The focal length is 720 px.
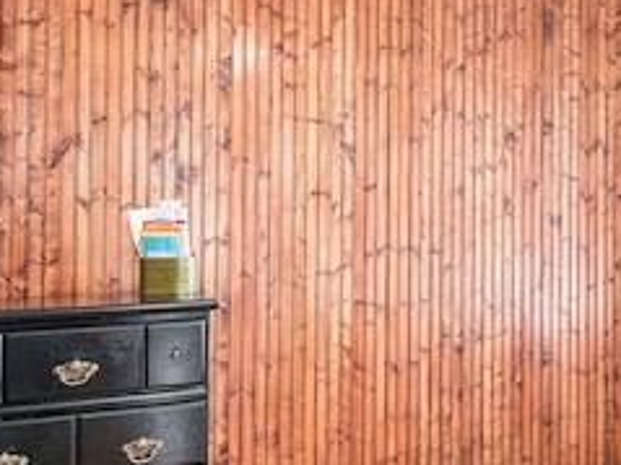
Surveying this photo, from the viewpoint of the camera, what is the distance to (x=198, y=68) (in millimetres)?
2931

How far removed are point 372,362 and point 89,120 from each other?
1502mm

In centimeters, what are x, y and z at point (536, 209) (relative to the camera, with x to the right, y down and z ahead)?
(108, -11, 331)

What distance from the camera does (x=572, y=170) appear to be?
11.0ft

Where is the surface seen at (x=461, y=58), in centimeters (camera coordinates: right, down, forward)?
(69, -79, 318)

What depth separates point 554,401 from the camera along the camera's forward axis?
3.35m

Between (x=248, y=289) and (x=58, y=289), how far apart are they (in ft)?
2.29

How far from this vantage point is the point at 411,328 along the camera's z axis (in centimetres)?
317

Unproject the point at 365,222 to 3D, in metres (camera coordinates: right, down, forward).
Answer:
(0.25, -0.05, 3.10)

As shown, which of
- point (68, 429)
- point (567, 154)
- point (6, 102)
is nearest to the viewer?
point (68, 429)

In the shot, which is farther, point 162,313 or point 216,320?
point 216,320

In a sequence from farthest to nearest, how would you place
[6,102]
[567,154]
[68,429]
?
[567,154]
[6,102]
[68,429]

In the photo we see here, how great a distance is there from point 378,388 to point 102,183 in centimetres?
140

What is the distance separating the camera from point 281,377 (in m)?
3.05

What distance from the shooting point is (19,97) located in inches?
111

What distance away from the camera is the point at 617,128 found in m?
3.39

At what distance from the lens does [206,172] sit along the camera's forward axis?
2.95 meters

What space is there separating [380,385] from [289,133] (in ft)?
3.75

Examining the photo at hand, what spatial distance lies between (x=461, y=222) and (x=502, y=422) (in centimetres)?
94

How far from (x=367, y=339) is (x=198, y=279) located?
2.47 feet

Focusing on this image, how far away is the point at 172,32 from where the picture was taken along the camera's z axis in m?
2.91

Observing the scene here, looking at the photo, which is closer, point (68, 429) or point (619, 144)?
point (68, 429)

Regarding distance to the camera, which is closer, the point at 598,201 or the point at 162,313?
the point at 162,313
